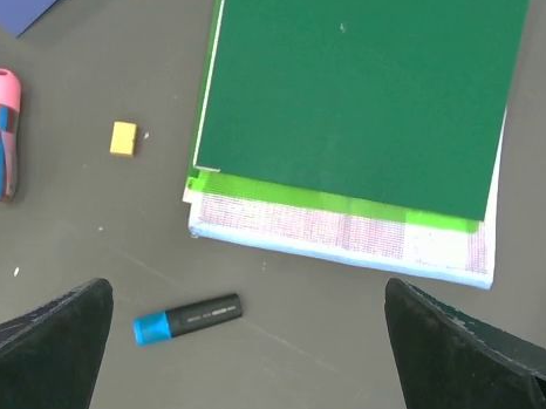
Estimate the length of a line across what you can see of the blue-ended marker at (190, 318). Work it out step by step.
Real span: about 10.4 cm
Edge pixels: (135, 333), (241, 305)
Span in pixels = sqrt((241 - 135)^2 + (333 - 305)^2) = 110 px
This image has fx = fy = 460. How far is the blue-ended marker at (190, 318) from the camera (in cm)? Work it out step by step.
Distance = focal length * real span / span in pixels = 460 * 10.4 / 110 = 43.5 cm
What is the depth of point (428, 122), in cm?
48.5
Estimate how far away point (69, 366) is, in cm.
11.4
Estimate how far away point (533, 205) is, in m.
0.524
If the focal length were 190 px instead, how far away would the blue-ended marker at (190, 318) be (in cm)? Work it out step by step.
Distance = focal length * real span / span in pixels = 190 * 10.4 / 110 = 18.0 cm
